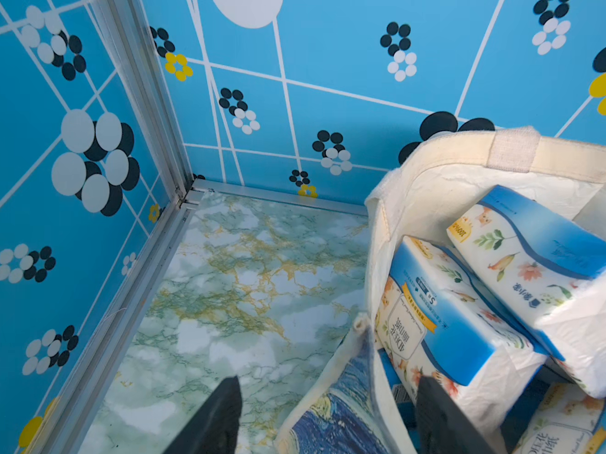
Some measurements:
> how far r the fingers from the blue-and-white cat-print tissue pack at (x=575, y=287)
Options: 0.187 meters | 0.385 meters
0.187 meters
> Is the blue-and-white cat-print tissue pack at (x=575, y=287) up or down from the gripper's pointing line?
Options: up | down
down
